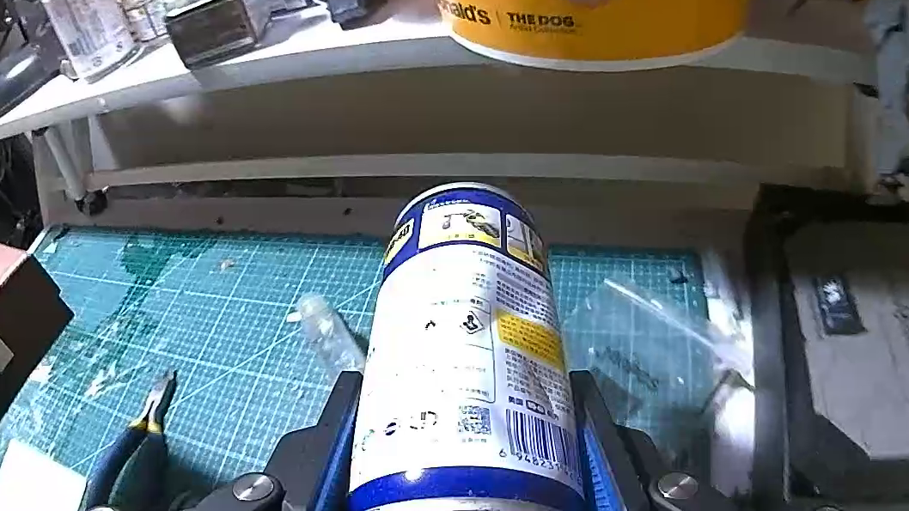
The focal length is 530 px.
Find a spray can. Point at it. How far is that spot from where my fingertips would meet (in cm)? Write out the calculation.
Where the fingertips would meet: pixel (465, 400), depth ≈ 12.9 cm
Spray can: pixel (467, 489), depth ≈ 7.3 cm
Forward = object depth − fingertip depth = 7.3 − 12.9 = -5.6 cm
Right of the fingertips ≈ 0.0 cm
Down from the fingertips ≈ -0.2 cm
Distance = √(forward² + right² + down²) = √((-5.6)² + 0.0² + (-0.2)²) = 5.6 cm
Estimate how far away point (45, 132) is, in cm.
35.8
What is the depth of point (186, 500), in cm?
22.6
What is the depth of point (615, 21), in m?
0.143
